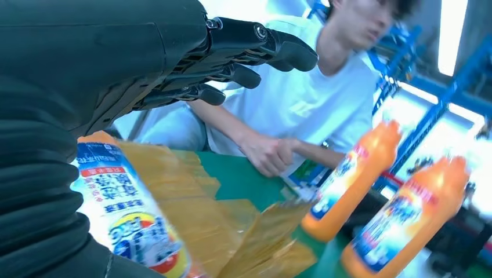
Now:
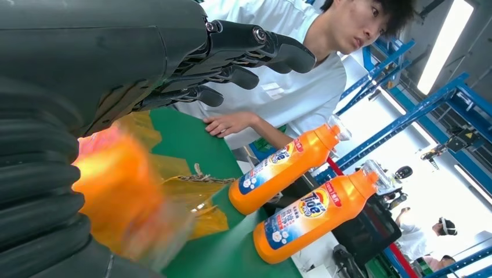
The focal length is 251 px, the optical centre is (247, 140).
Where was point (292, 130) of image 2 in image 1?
[335, 144]
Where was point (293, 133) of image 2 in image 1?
[337, 146]
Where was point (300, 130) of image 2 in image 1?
[344, 141]
